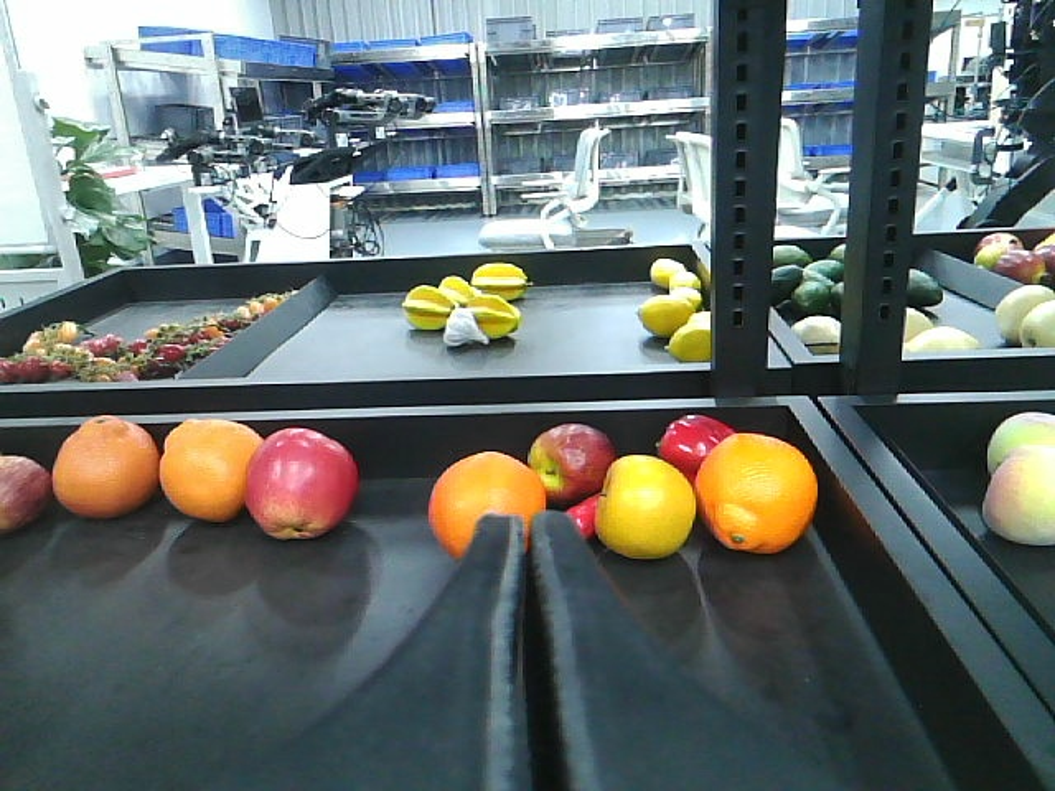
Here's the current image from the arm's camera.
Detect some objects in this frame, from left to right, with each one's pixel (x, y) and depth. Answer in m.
green potted plant: [103, 229]; 2.290 m
orange fruit: [107, 467]; 0.751 m
orange fruit: [205, 462]; 0.726 m
red apple: [302, 483]; 0.687 m
orange fruit: [482, 483]; 0.634 m
red apple: [571, 460]; 0.717 m
orange fruit: [647, 505]; 0.621 m
red apple: [683, 444]; 0.725 m
orange fruit: [757, 493]; 0.622 m
red apple: [1024, 266]; 1.274 m

